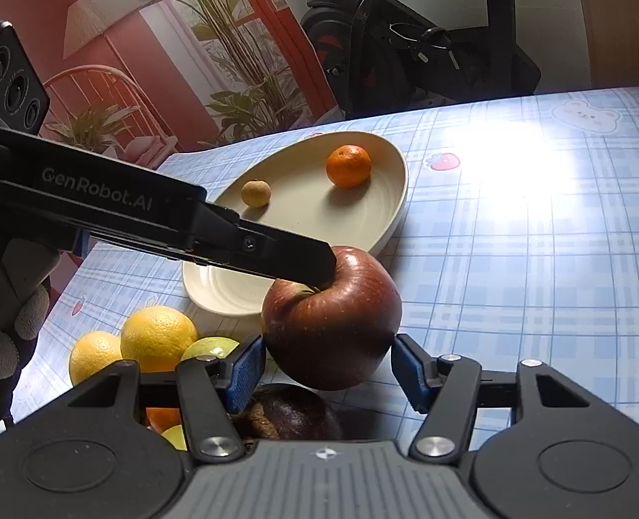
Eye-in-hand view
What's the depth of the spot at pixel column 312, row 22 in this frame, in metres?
Approx. 0.971 m
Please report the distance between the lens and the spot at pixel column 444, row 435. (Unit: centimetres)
Approx. 6.1 cm
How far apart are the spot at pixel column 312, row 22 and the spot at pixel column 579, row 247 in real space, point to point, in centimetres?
Approx. 108.5 cm
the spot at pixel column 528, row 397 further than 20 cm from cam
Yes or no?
No
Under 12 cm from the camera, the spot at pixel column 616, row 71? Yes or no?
No
